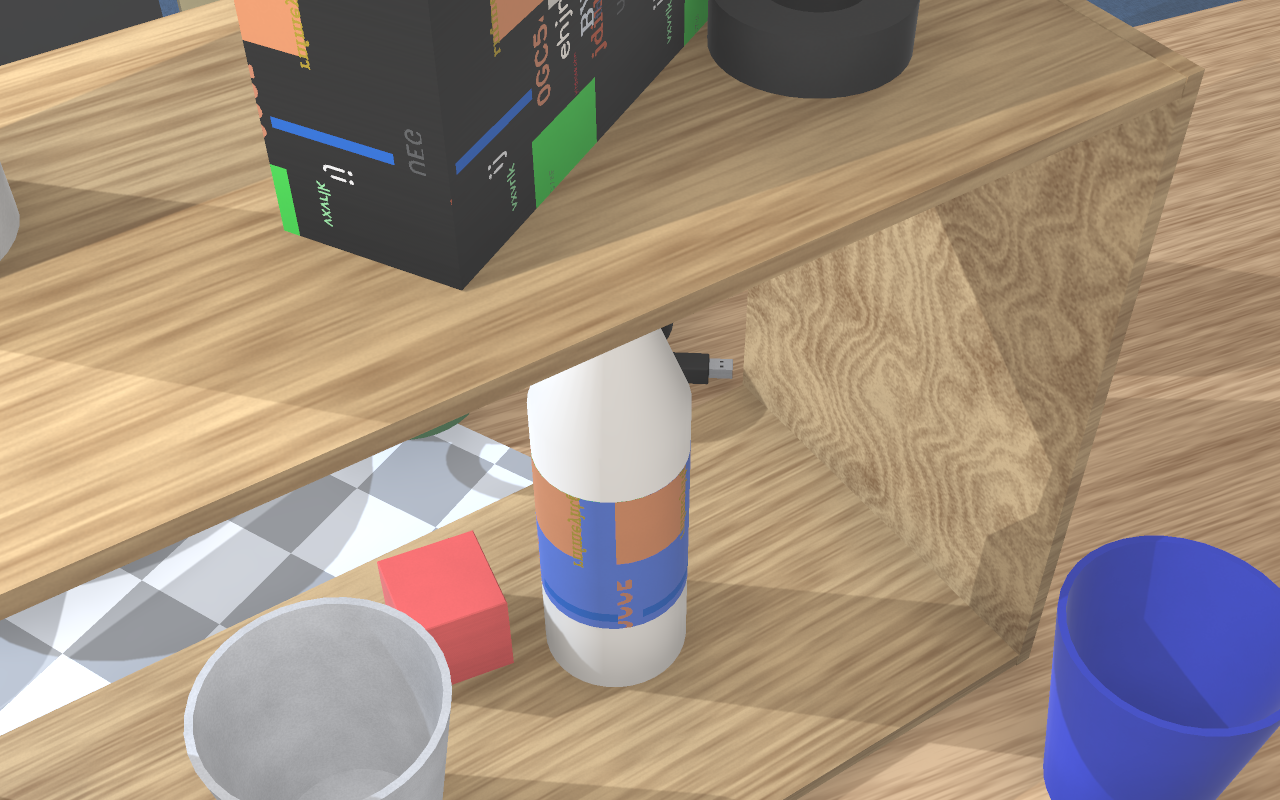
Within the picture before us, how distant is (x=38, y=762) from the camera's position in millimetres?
592

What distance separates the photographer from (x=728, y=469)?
70.3cm

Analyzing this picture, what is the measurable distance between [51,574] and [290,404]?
0.06 meters

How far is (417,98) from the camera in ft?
1.07

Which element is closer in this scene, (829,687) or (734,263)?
(734,263)

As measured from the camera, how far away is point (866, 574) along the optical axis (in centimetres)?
65.7

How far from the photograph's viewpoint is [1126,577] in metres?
0.56

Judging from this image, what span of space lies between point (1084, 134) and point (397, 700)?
316 millimetres

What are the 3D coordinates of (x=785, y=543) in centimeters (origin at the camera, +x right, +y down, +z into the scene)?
(6.6, 6.5, 67.0)

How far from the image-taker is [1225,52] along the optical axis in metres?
0.98

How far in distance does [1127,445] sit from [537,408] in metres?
0.34

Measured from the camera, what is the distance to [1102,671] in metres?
0.59

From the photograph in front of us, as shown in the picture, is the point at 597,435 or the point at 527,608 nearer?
the point at 597,435

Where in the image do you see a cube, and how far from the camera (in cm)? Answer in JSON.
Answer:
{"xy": [453, 602], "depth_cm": 59.5}

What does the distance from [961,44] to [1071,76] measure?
1.34 inches

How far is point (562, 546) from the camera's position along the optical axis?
0.56 meters

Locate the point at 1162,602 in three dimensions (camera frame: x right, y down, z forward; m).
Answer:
(0.200, 0.077, 0.568)
